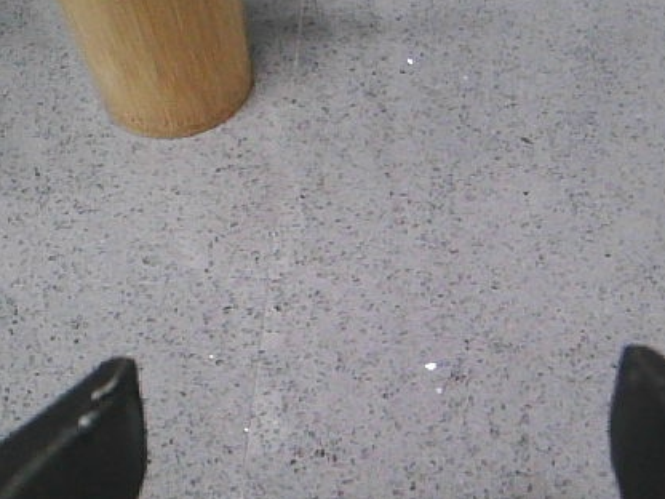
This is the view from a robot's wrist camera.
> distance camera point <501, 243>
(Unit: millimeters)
Roughly 360 millimeters.
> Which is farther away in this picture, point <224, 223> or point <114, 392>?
That would be point <224, 223>.
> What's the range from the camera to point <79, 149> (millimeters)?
401 millimeters.
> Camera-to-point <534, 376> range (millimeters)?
About 325 millimeters.
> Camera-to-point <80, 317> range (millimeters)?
Somewhere near 349 millimeters.
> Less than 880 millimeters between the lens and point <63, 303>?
Yes
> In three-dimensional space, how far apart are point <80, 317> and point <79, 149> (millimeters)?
About 96 millimeters.
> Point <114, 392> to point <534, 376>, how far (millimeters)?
Around 249 millimeters, point to point.
